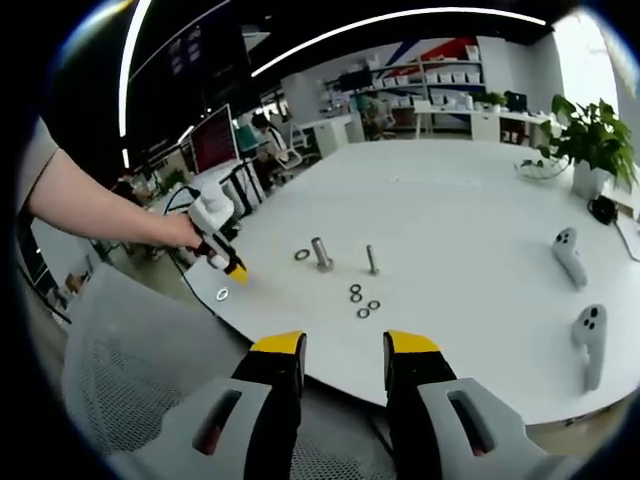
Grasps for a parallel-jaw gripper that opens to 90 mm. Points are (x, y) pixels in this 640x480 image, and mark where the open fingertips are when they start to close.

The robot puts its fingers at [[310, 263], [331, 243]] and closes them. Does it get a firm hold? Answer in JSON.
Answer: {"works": true}

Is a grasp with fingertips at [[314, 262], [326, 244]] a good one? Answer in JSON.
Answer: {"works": true}

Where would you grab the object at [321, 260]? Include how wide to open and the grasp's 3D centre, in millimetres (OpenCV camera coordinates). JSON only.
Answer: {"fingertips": [[312, 259], [329, 248]], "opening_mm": 37, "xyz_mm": [-27, 22, 384]}

